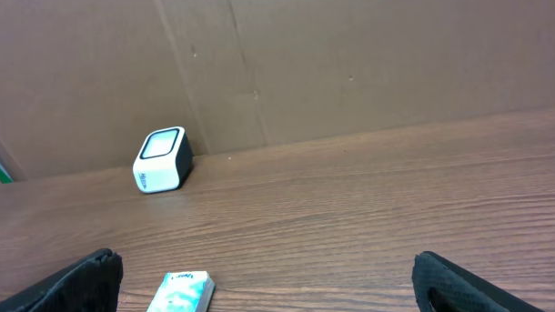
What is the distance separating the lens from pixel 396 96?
562 millimetres

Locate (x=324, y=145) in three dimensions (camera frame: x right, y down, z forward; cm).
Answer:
(9.4, -2.2, 59.4)

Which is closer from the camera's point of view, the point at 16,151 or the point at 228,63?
the point at 228,63

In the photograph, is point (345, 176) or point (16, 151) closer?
point (345, 176)

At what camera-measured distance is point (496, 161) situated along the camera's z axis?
1.373 ft

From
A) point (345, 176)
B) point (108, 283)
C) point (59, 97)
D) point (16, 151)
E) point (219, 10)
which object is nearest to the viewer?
point (108, 283)

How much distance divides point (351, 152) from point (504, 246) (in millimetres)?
280

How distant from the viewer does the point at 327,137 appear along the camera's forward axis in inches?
24.52

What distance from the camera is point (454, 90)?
1.768 feet

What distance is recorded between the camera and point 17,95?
0.73 meters

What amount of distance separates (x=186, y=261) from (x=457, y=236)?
0.32m

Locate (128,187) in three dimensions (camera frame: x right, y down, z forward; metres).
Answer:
(-0.315, 0.068, 0.619)

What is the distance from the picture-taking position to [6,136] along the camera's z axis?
31.53 inches

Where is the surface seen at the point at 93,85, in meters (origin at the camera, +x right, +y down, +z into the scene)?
(-0.424, -0.163, 0.669)

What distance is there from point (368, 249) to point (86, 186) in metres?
0.65

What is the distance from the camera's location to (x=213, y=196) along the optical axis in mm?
508

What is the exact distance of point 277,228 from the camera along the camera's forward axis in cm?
39.5

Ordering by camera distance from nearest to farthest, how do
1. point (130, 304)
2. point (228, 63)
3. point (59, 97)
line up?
1. point (130, 304)
2. point (228, 63)
3. point (59, 97)

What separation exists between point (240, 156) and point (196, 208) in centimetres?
18.2

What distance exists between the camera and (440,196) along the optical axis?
380 millimetres

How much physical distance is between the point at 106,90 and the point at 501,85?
802 millimetres

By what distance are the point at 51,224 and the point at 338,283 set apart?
55.3 cm
